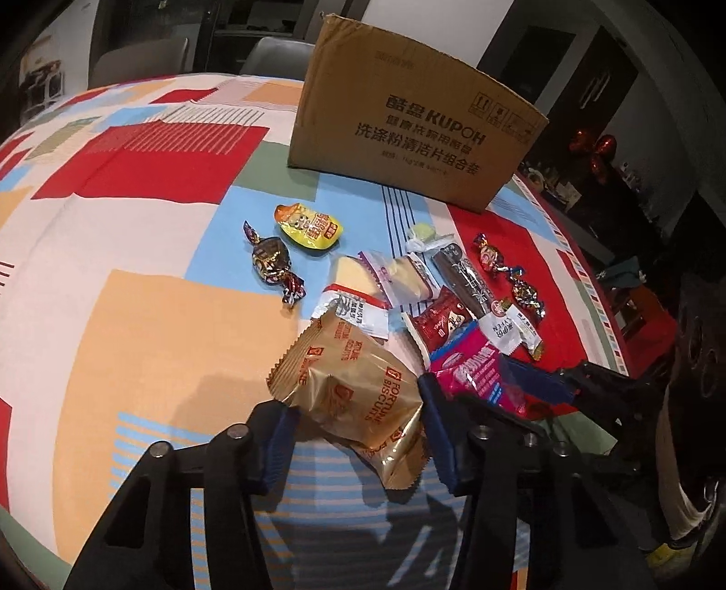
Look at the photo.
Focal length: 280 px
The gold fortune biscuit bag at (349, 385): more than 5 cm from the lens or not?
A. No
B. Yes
B. Yes
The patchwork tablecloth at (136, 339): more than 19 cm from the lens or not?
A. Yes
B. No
B. No
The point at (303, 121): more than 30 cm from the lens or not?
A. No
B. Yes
A. No
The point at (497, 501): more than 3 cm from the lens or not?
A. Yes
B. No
A. Yes
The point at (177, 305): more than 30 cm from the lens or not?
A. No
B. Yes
A. No
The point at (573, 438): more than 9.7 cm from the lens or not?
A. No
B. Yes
B. Yes
